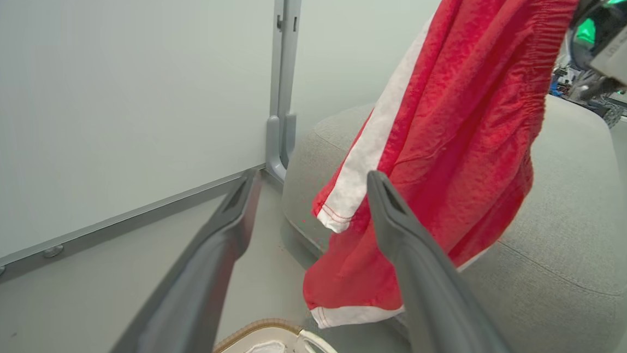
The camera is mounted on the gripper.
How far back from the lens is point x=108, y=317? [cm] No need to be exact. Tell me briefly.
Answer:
Point x=108, y=317 lies at roughly 49 centimetres from the camera.
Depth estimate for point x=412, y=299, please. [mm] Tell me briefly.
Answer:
In this image, the depth of point x=412, y=299 is roughly 72 millimetres.
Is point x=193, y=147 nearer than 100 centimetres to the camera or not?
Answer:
yes
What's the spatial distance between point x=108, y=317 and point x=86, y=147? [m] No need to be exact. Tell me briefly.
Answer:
The vector from point x=108, y=317 to point x=86, y=147 has a length of 0.33 metres.
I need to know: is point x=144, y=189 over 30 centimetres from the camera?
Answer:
yes
